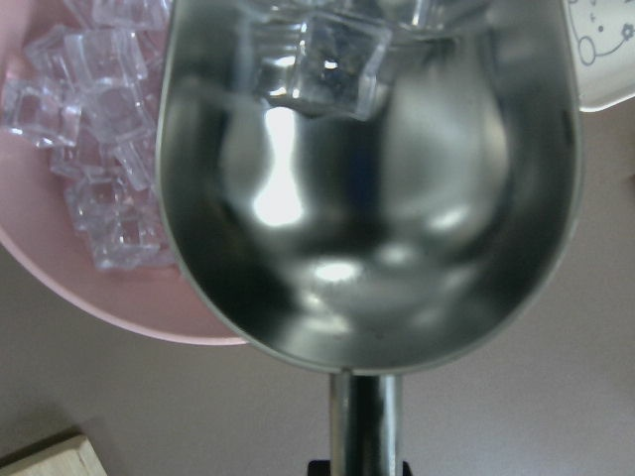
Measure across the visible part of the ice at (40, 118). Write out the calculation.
Physical span ≈ 2.9 cm
Edges: (40, 77), (40, 147)
Apparent span = 147 − 77 = 70 px
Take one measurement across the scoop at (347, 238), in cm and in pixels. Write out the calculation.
Physical span ≈ 9.2 cm
Edges: (172, 238), (567, 238)
Apparent span = 567 − 172 = 395 px
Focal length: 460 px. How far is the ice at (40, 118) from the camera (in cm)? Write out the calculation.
Depth = focal length × physical span / apparent span = 460 × 2.9 / 70 = 19.1 cm
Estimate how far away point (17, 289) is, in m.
0.26
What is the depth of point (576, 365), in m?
0.34
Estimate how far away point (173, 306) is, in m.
0.20
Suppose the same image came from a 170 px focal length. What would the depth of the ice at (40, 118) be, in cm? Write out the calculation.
Depth = focal length × physical span / apparent span = 170 × 2.9 / 70 = 7.0 cm
